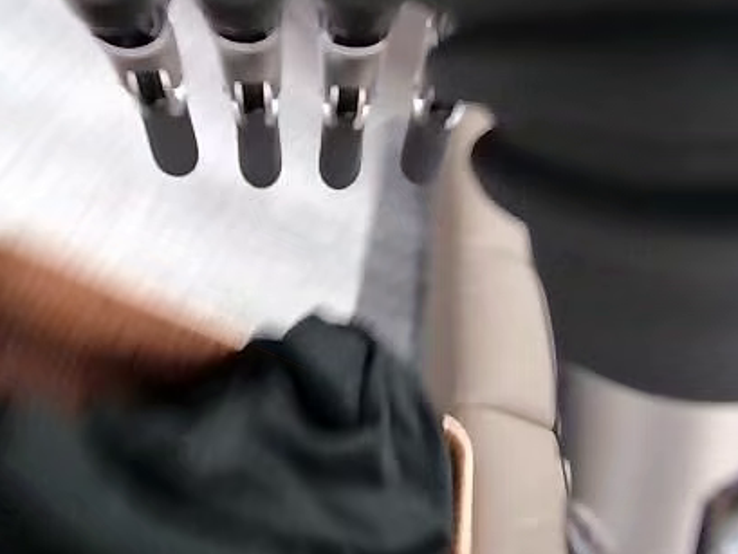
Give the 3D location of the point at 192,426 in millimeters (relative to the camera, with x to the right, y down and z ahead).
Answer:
(-102, 86, 310)

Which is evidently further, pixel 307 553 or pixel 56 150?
pixel 56 150

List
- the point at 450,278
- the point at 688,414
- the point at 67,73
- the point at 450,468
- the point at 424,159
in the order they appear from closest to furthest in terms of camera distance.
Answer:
the point at 688,414
the point at 424,159
the point at 450,468
the point at 450,278
the point at 67,73

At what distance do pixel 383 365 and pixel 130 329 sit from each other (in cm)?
18.5

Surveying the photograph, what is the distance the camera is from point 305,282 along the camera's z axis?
842 millimetres

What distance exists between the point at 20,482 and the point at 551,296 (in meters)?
0.28

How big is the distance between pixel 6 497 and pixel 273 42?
255 millimetres

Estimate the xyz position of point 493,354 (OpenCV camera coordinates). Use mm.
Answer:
(119, 75, 546)

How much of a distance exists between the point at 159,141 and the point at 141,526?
8.13 inches

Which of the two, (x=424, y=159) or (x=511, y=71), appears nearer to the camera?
(x=511, y=71)

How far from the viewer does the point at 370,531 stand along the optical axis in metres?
0.33

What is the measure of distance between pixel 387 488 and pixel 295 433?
0.07 metres

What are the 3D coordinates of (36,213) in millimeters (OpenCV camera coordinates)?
(-415, -79, 688)

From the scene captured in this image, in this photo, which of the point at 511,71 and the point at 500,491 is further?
the point at 500,491

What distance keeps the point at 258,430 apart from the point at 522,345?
31.5 cm

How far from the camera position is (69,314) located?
0.39m

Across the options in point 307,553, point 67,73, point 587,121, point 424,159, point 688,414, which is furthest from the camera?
point 67,73

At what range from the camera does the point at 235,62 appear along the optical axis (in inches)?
5.33

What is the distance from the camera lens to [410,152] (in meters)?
0.16

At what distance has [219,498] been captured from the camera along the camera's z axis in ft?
0.96

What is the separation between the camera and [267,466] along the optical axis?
1.043ft

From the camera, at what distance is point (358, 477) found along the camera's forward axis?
347mm

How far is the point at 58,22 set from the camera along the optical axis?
0.98 metres
